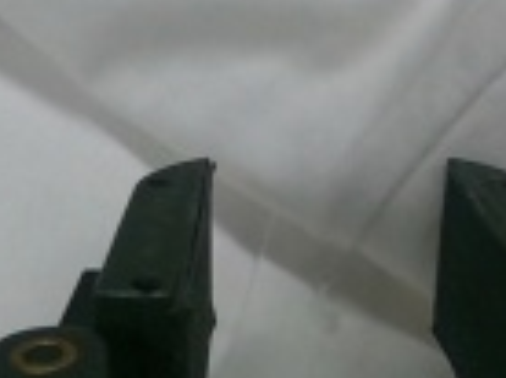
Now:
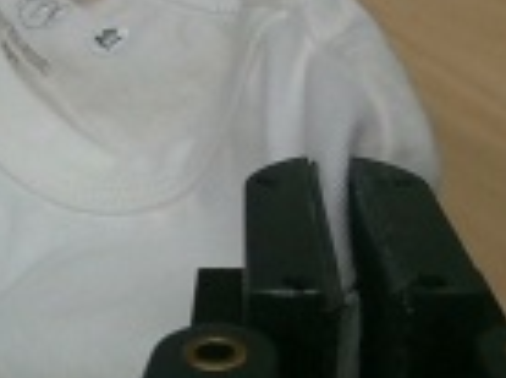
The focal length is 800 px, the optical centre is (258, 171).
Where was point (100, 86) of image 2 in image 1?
out of view
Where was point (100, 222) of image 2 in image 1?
out of view
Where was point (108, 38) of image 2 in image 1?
out of view
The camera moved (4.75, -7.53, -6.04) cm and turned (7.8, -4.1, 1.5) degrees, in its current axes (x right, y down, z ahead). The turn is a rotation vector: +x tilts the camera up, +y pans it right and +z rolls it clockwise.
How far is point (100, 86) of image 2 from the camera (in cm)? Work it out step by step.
In image 1: out of view, so can't triangulate
Estimated depth ≈ 17.9 cm
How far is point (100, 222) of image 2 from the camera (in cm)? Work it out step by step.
In image 1: out of view, so can't triangulate
Estimated depth ≈ 15.2 cm
